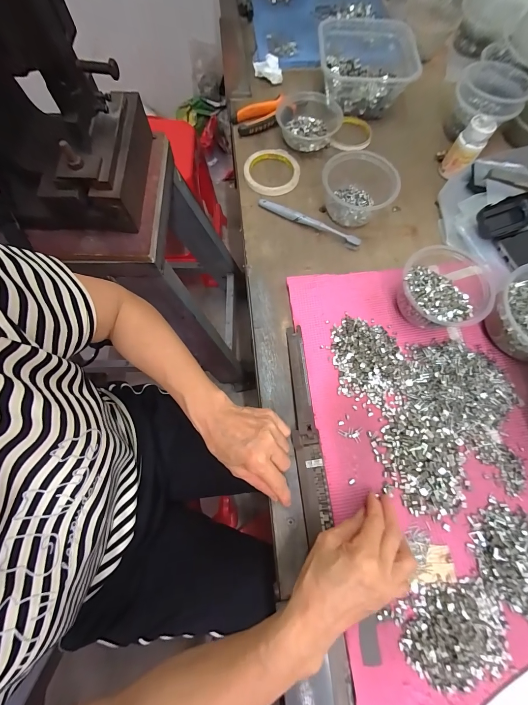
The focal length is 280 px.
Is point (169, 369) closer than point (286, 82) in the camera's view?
Yes

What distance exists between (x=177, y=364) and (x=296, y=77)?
0.656 metres

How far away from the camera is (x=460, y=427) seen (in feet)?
1.191

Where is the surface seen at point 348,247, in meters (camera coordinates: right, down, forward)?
(0.136, -0.168, 0.457)

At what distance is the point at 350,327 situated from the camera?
15.80 inches

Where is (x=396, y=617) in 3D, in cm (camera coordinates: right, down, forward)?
(14.1, 28.2, 30.3)

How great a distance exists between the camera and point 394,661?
29.2 centimetres

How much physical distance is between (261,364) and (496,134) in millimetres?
663

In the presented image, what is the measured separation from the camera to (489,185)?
0.491 m

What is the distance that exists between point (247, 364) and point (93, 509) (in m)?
0.848

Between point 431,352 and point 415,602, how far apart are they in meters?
0.292

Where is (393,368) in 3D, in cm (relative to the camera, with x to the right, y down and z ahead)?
(17.2, 2.2, 37.7)

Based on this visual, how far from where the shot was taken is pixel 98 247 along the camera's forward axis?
19.47 inches

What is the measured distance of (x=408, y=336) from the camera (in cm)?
40.9

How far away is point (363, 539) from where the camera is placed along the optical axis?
0.269 meters

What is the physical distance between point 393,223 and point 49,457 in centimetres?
56.0

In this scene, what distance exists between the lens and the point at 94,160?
425 mm

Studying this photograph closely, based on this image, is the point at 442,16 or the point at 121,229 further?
the point at 442,16

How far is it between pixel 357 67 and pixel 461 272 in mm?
470

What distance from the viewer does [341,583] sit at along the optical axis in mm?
250

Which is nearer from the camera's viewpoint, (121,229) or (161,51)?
(121,229)

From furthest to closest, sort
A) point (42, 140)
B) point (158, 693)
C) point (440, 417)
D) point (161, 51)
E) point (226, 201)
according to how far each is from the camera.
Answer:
1. point (226, 201)
2. point (161, 51)
3. point (42, 140)
4. point (440, 417)
5. point (158, 693)

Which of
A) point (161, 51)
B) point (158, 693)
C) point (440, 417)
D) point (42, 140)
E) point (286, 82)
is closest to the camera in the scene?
point (158, 693)
